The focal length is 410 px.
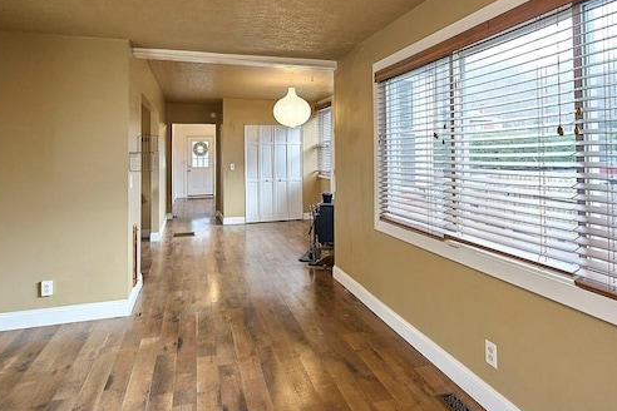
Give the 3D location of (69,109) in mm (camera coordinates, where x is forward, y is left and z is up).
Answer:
(3342, 1936, 785)

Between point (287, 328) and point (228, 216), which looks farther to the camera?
point (228, 216)

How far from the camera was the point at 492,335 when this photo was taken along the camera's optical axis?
81.7 inches

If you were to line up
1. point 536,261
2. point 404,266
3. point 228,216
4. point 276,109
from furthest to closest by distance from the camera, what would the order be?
1. point 228,216
2. point 276,109
3. point 404,266
4. point 536,261

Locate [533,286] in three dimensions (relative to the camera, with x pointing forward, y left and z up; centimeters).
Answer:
(178, -100, -36)

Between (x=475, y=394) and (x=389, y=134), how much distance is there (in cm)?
187

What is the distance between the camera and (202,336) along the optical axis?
308 cm

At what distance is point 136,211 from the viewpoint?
4201 millimetres

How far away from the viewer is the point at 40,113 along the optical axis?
3288 mm

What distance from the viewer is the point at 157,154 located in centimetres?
674

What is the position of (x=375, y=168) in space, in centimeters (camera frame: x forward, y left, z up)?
(341, -57, 32)

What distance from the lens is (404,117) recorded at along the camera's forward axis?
2935 mm

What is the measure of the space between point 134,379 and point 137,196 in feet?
6.93

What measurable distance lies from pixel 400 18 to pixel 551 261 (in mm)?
1982

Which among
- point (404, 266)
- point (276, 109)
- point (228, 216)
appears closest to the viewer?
point (404, 266)

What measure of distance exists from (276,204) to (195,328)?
17.1 ft

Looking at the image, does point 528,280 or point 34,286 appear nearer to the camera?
point 528,280

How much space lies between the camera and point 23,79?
3232 mm

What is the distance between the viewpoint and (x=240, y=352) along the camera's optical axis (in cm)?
281

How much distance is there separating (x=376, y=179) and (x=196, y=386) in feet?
6.59

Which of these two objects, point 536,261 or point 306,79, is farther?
point 306,79

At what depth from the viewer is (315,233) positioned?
17.8 ft

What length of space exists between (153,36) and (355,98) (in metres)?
1.80
